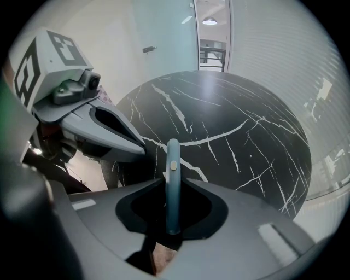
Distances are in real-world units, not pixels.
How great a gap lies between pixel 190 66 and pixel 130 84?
3.821ft

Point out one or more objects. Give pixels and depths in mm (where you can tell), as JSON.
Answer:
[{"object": "round black marble table", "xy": [241, 125], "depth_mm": 153}, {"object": "slim blue-grey utility knife", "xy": [172, 158]}]

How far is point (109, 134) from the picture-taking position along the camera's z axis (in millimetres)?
74

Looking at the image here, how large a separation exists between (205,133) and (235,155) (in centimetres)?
6.7

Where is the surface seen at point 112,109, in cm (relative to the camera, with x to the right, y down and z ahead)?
(-9.7, -4.4, 10.6)

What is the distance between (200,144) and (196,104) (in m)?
0.129

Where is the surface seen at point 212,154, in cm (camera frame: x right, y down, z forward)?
(6.1, 2.7, 12.6)

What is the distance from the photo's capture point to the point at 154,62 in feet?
3.598

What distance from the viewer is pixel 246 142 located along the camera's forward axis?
0.423 ft

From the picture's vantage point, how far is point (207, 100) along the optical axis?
0.220 metres

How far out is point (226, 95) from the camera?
0.759 ft

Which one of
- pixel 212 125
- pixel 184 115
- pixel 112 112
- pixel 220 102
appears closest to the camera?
pixel 112 112

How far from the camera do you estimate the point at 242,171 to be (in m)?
0.102

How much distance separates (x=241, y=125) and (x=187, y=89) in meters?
0.230

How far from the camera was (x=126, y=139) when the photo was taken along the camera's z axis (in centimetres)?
9.2

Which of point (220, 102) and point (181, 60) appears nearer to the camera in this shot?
point (220, 102)

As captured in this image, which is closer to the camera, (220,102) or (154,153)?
(154,153)

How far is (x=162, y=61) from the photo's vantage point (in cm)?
111.0
